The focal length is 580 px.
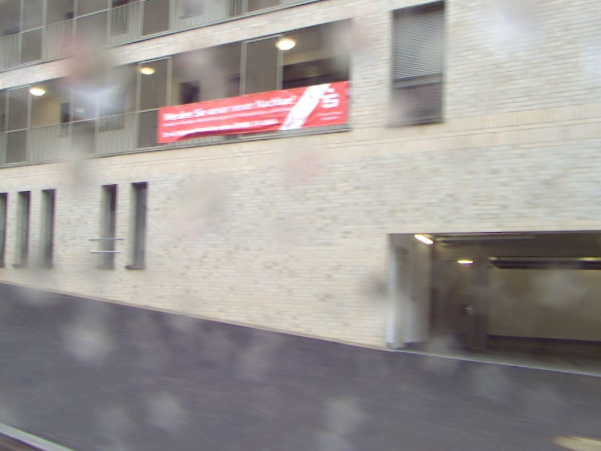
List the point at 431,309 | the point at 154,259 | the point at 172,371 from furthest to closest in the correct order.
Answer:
1. the point at 431,309
2. the point at 154,259
3. the point at 172,371

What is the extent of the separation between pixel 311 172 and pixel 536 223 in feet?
15.2

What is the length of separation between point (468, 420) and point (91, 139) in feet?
41.2

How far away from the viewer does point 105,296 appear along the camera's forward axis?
14895mm

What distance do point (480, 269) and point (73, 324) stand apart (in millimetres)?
10701

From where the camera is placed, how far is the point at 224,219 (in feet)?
45.0

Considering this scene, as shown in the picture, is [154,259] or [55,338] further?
[154,259]

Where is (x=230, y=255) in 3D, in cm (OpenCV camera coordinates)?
(-167, 68, 1355)

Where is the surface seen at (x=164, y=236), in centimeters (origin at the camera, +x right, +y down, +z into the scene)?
(-345, 24, 1435)

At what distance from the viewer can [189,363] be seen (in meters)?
8.49

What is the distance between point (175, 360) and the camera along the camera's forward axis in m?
8.61

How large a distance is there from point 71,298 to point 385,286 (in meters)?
8.52

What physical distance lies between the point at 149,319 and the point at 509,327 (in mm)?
15740

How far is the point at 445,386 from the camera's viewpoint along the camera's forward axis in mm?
8527

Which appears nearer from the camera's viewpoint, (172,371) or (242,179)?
(172,371)

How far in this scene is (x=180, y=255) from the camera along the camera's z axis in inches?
555

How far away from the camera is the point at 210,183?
1400 cm

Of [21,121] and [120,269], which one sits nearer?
[120,269]

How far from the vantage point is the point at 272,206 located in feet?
43.6

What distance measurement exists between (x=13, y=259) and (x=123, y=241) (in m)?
4.23

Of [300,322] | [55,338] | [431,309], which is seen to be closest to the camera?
[55,338]

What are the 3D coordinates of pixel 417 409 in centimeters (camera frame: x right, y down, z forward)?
(141, 217, 705)

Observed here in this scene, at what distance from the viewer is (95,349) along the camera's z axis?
8.65 metres
